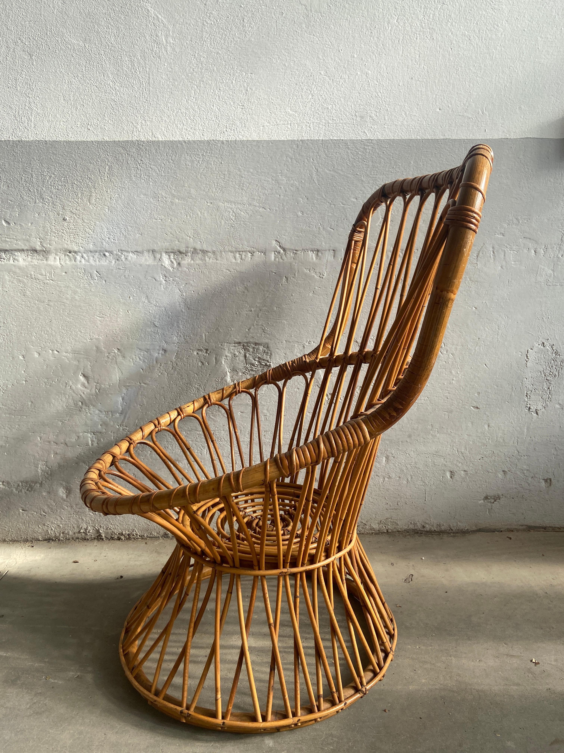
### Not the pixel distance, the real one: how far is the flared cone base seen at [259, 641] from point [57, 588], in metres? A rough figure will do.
About 0.5 metres, straight-line.

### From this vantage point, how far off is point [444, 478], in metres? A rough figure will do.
1.7 metres.

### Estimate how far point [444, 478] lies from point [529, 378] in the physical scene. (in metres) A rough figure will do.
Somewhere around 0.3 metres.

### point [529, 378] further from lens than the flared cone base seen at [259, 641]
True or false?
true

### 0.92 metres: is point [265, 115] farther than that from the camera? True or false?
true

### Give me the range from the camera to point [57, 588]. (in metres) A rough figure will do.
1.5 metres from the camera.

